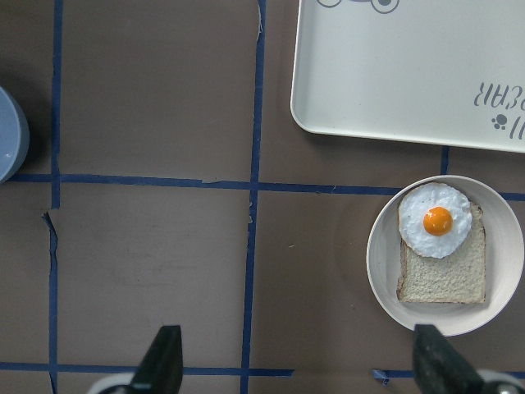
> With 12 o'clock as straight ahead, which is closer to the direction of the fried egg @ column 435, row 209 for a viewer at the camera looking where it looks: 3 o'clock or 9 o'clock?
3 o'clock
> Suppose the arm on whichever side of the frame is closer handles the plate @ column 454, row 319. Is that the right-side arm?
Yes
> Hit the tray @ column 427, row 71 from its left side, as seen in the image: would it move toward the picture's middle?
No
